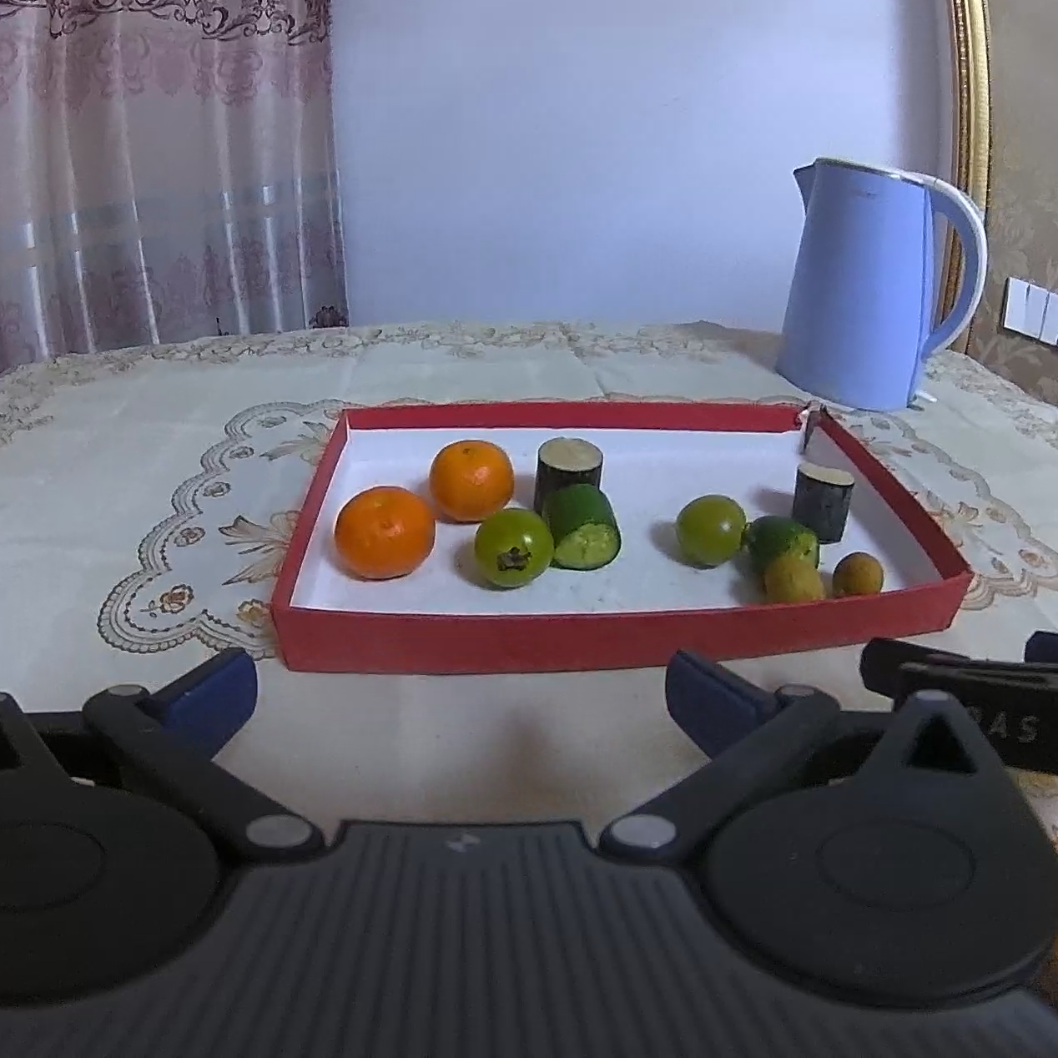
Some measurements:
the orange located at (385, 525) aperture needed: 1.8 inches.
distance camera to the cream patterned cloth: 13.2 inches.
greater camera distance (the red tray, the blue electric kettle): The blue electric kettle.
